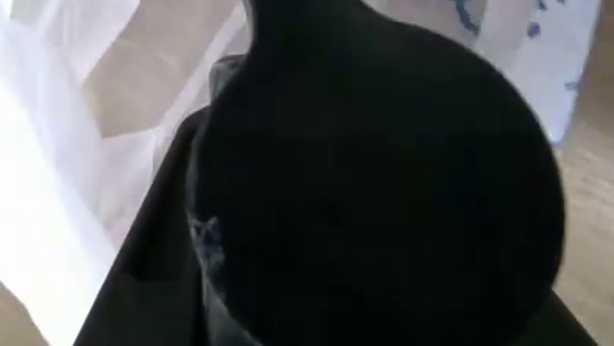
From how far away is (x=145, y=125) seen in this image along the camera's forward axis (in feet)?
0.84

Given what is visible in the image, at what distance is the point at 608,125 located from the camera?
20.2cm

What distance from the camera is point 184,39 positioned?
253 mm

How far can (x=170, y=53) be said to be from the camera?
0.834ft

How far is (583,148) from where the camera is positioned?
203 millimetres

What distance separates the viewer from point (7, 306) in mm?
268

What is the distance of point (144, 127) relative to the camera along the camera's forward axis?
0.26 meters

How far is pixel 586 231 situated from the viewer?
199mm
